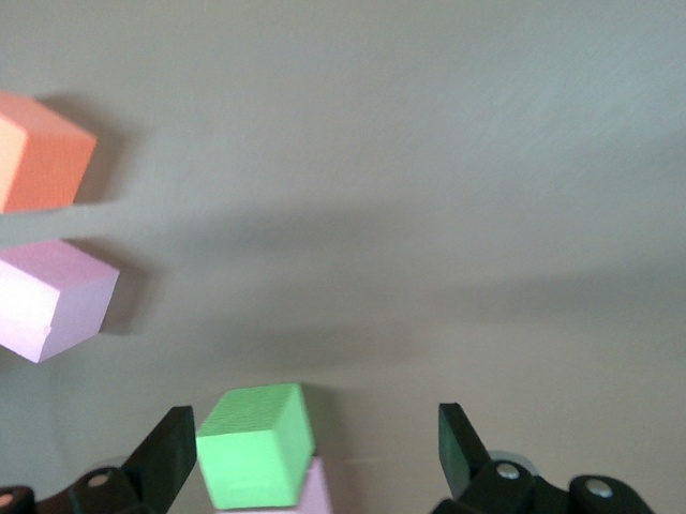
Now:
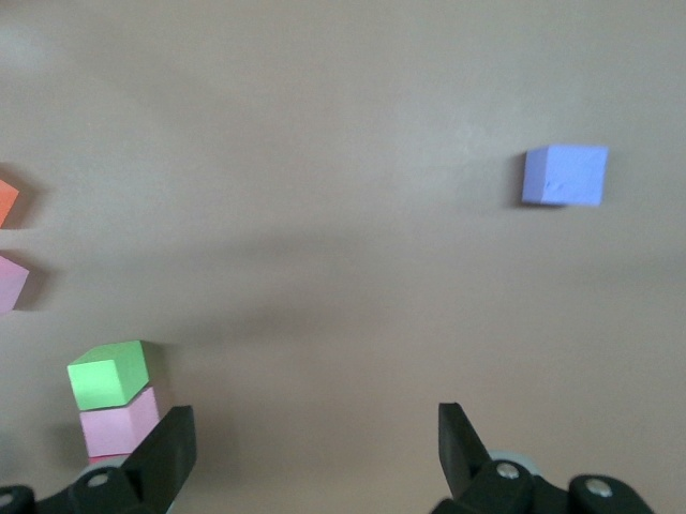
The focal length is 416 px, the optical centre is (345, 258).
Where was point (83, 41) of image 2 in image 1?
out of view
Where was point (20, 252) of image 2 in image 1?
[104, 241]
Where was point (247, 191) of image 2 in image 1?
[503, 107]
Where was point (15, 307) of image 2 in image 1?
[102, 329]
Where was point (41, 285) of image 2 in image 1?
[138, 293]
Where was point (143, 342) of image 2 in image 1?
[304, 386]
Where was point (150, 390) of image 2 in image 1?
[318, 464]
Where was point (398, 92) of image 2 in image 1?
out of view
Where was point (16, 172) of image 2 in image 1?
[90, 108]
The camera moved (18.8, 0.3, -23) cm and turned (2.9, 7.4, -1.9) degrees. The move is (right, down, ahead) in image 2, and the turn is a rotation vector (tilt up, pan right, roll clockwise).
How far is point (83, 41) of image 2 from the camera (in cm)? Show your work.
Same point in image 1: out of view, so can't triangulate
Depth by eye ≈ 48.7 cm
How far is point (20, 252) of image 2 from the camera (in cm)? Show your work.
Same point in image 1: (104, 241)
Lens distortion: small
With the camera's turn undone = (104, 241) rotated by (-2.9, -7.4, 1.9) degrees = (27, 252)
Shift in x = 27 - 20 = 7 px, too small to triangulate
Depth by eye ≈ 53.3 cm
